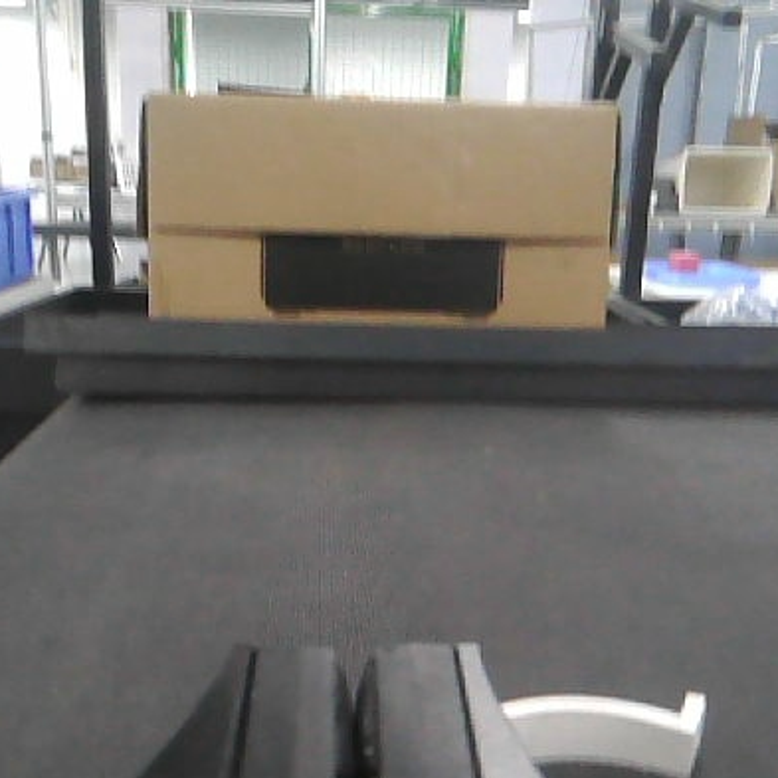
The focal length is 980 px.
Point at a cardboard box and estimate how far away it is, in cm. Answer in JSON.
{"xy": [329, 208], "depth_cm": 93.6}
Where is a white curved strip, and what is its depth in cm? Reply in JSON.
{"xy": [606, 731], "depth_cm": 40.6}
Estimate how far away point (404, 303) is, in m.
0.96
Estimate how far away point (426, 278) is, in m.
0.95
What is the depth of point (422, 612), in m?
0.53
